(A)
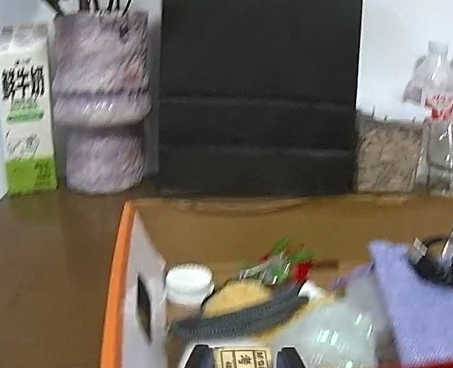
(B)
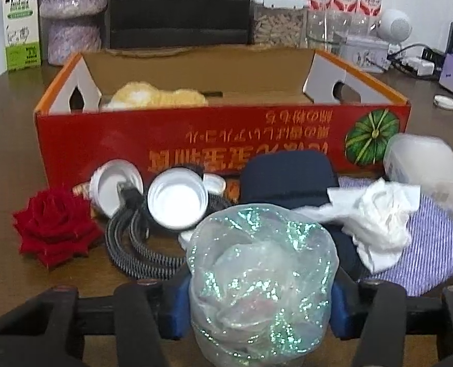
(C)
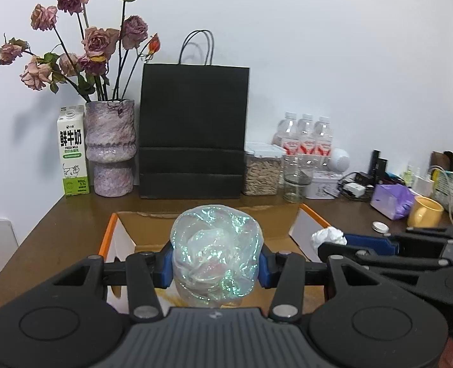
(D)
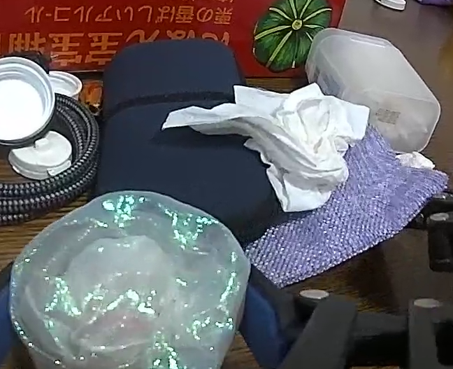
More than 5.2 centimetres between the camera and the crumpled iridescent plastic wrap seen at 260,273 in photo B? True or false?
True
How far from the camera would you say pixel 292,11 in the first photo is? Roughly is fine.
~57 centimetres
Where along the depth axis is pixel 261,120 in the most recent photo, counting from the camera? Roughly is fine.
~20 centimetres
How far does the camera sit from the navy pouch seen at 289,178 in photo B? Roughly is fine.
~27 centimetres
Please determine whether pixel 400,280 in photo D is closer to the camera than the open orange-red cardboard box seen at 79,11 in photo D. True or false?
True
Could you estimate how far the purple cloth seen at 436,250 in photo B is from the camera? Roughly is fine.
~21 centimetres
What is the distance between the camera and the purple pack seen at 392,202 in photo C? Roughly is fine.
~53 centimetres
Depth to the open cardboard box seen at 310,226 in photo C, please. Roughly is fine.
~39 centimetres
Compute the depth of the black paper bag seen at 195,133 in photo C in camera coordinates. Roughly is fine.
~54 centimetres
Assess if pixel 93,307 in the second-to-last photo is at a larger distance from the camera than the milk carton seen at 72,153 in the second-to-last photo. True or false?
False
